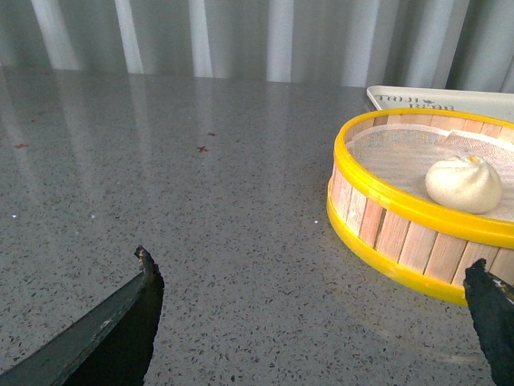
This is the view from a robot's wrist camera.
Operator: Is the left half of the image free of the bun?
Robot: yes
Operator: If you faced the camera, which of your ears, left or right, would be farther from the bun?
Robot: right
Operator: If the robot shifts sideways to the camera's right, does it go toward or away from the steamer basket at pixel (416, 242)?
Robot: toward
